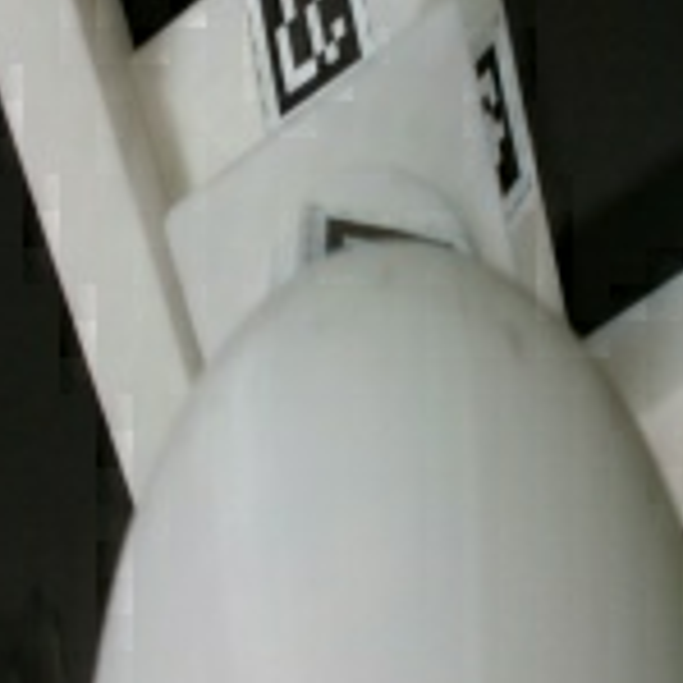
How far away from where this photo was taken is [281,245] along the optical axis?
127 millimetres

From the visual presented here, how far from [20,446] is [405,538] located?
0.562 ft

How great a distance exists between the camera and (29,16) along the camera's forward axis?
0.483 feet

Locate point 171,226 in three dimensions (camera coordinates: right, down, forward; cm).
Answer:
(-3.1, -1.2, 12.9)

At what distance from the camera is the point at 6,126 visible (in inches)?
7.24

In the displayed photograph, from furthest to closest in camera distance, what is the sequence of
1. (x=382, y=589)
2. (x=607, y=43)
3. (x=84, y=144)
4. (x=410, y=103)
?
(x=607, y=43) > (x=84, y=144) > (x=410, y=103) > (x=382, y=589)

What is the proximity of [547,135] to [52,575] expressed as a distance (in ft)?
0.507

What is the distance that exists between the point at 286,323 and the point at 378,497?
0.015 meters

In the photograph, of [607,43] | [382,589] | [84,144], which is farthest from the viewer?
[607,43]

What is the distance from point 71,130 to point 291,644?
0.375 feet

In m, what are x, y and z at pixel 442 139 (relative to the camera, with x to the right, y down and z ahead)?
(0.017, -0.020, 0.125)

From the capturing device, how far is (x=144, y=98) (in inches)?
6.86

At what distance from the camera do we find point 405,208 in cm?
12.2

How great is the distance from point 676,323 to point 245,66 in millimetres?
112

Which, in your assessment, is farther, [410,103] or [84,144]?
[84,144]

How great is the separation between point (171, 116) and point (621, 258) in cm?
11.9

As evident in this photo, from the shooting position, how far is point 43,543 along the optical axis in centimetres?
20.8

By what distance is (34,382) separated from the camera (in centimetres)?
19.8

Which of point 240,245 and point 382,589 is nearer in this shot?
point 382,589

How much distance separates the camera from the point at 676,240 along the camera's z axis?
193 millimetres

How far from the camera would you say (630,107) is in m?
0.186

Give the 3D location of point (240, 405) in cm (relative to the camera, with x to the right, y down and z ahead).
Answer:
(-0.9, 0.3, 6.7)

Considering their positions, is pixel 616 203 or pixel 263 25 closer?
pixel 263 25
